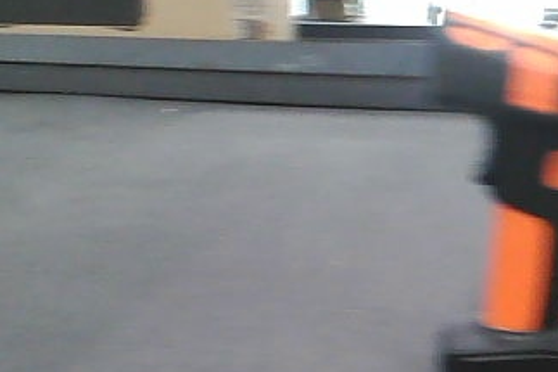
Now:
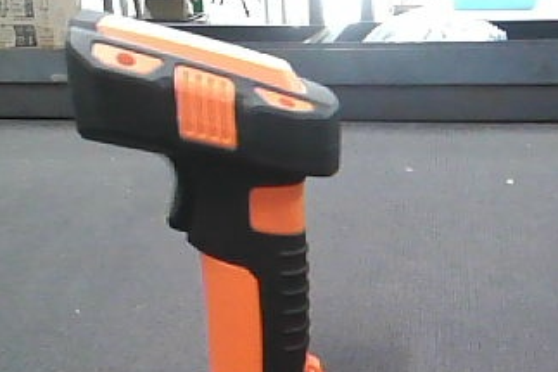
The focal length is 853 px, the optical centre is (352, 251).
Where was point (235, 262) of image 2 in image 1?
[533, 212]
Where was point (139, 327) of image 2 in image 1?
[393, 278]
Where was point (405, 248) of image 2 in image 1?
out of view
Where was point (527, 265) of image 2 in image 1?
out of view
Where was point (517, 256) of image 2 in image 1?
out of view
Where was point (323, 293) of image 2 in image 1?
hidden
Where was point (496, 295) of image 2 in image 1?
out of view
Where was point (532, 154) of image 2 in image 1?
out of view
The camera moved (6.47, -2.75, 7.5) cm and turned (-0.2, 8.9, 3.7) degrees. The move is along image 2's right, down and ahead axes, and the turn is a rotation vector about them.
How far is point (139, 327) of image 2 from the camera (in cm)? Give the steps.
Same point in image 1: (393, 278)
Lens distortion: small
With the camera's turn undone = (393, 278) rotated by (0.2, -8.9, -3.7) degrees = (262, 277)
Shift in x = 262 − 139 = 123 px
Pixels from centre = 262 − 352 = -90 px
Depth = (focal length × move right − pixels from centre × move ahead) / shift = (853 × 6.47 − (-90) × 7.5) / 123 = (5518.91 − (-675)) / 123 = 6193.91 / 123 = 50.4 cm
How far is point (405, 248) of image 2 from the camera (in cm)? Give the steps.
Same point in image 1: out of view, so can't triangulate
Estimated depth ≈ 60.4 cm
